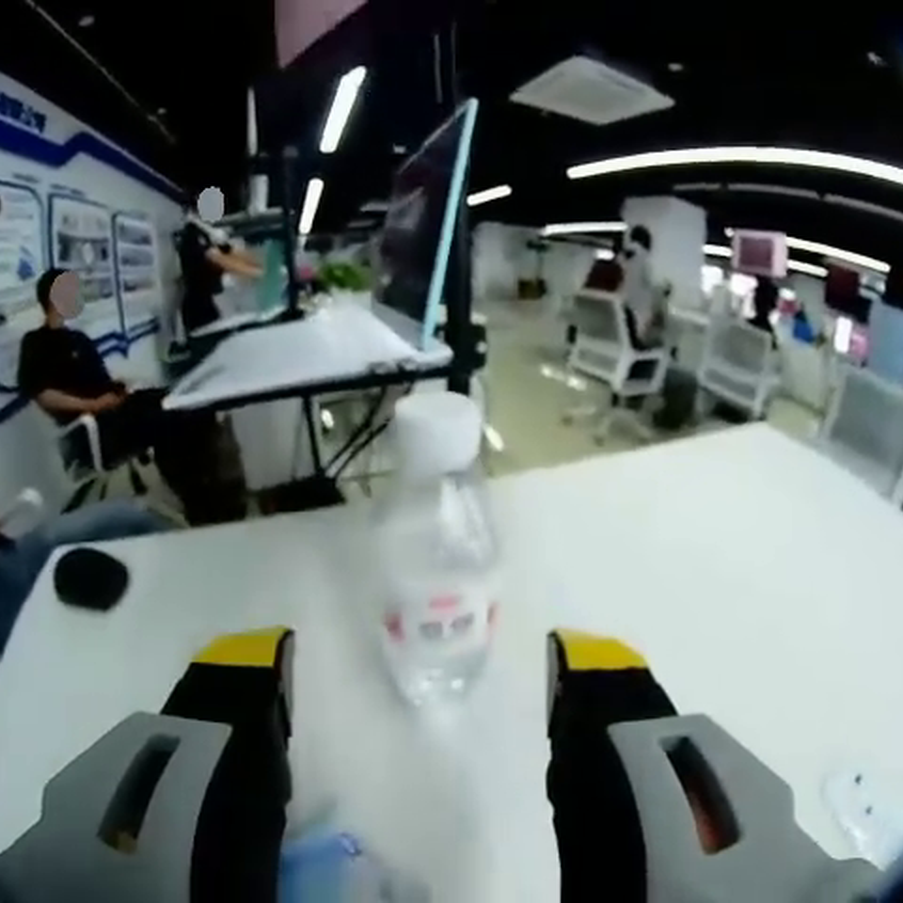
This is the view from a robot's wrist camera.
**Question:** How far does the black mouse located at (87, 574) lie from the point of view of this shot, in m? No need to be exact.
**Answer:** 0.26

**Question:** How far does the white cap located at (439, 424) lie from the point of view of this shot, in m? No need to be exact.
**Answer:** 0.14

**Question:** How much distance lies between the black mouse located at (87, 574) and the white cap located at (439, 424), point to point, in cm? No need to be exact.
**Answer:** 35

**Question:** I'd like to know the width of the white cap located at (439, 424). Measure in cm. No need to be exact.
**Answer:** 3

